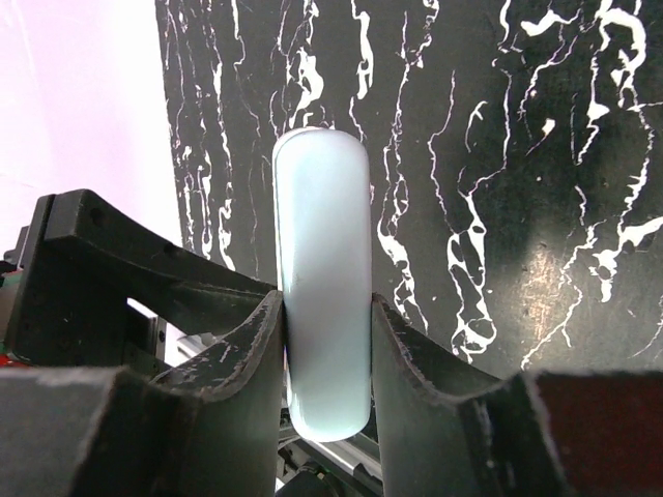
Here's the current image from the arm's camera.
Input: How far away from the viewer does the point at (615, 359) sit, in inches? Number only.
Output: 8.0
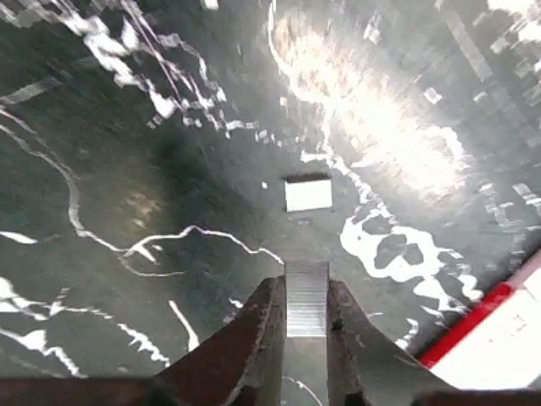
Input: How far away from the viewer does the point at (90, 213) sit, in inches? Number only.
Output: 7.4
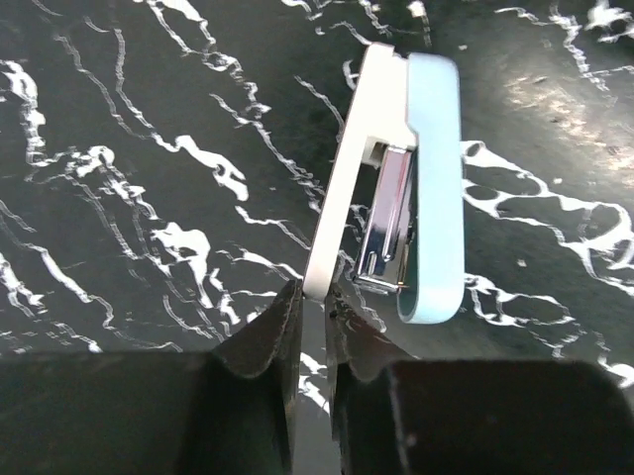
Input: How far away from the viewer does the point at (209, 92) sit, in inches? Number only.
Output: 8.1
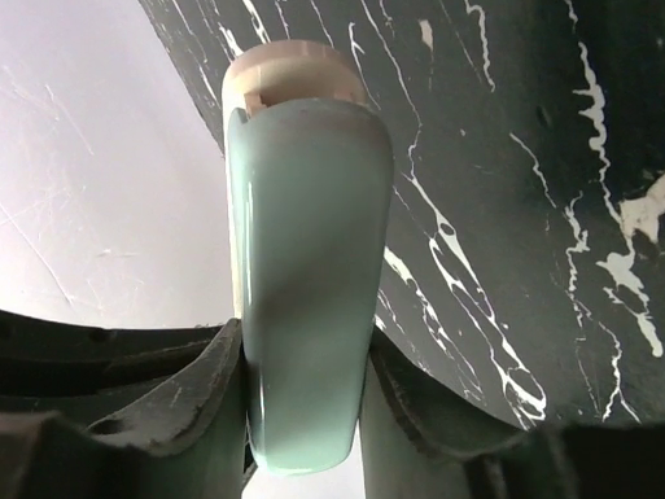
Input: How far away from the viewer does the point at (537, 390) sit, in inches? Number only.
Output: 6.9
